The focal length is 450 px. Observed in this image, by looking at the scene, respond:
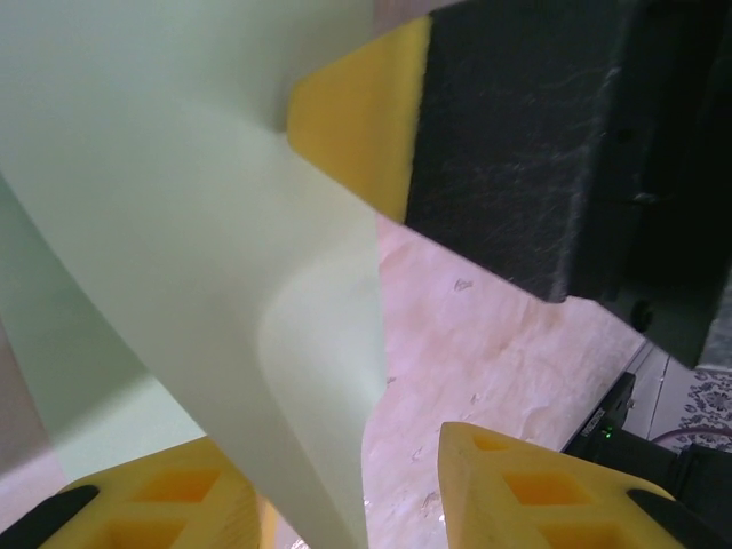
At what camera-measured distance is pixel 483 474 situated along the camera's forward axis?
68mm

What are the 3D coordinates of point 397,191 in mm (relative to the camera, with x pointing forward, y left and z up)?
(73, -6, 14)

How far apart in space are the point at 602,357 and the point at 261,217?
371 millimetres

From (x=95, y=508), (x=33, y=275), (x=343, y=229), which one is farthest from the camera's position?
(x=343, y=229)

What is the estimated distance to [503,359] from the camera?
0.785ft

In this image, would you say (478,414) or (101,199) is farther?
(478,414)

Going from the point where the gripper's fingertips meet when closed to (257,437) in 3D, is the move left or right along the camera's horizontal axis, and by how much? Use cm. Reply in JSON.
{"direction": "left", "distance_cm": 1.9}

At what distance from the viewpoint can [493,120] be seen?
64mm

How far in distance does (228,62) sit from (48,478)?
0.314ft

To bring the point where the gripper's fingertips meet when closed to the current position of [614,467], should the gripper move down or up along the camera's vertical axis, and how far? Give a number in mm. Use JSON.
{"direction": "down", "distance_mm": 119}

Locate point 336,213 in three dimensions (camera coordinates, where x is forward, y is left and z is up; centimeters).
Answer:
(12.8, 0.6, 1.8)

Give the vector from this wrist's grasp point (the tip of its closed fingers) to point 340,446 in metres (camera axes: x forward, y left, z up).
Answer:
(0.063, 0.007, -0.025)

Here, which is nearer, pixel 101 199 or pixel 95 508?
pixel 95 508

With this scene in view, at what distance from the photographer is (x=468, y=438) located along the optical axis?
3.18 inches

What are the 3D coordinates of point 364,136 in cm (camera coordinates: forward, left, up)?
(7.4, -0.1, 2.3)

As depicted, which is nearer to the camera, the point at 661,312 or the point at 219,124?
the point at 661,312

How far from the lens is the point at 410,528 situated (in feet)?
0.708

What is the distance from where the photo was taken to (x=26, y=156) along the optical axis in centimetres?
7.6

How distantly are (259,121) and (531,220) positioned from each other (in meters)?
0.068

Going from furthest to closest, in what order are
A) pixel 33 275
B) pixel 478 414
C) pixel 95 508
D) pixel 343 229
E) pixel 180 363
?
1. pixel 478 414
2. pixel 343 229
3. pixel 180 363
4. pixel 33 275
5. pixel 95 508

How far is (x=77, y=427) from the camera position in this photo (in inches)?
3.73

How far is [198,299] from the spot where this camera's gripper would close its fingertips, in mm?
49

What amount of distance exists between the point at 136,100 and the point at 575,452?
417 millimetres

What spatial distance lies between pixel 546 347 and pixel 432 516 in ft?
0.404

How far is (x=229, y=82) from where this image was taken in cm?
9.7

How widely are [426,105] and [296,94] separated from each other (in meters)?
0.038

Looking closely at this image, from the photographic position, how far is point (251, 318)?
11.6 centimetres
